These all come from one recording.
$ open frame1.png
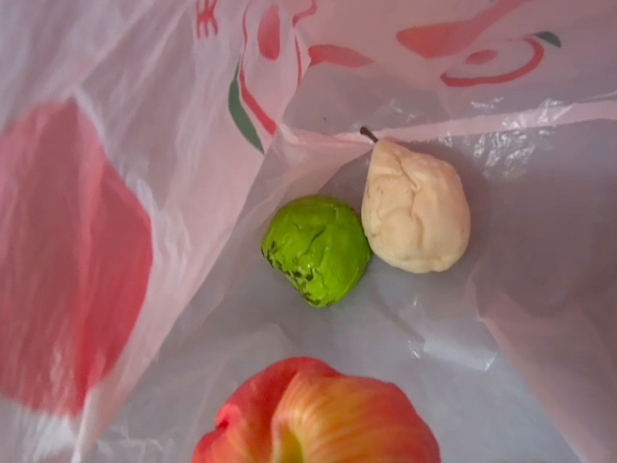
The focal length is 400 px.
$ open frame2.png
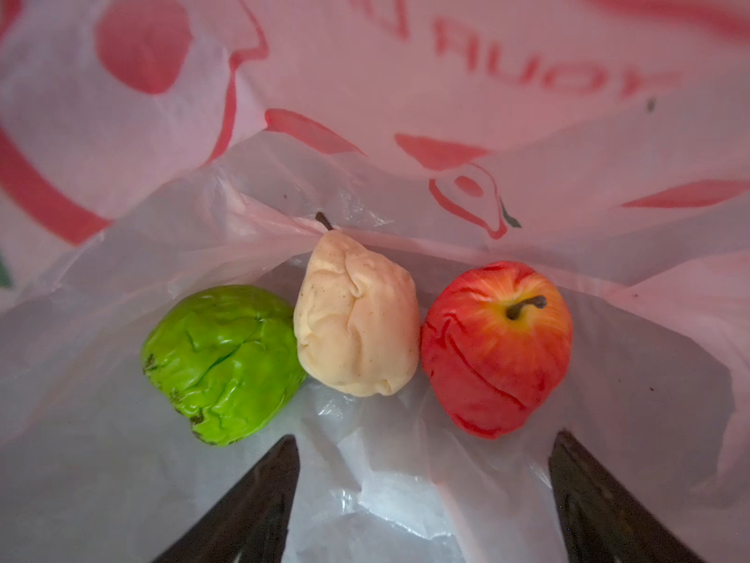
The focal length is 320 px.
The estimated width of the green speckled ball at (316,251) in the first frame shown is 7.2 centimetres.
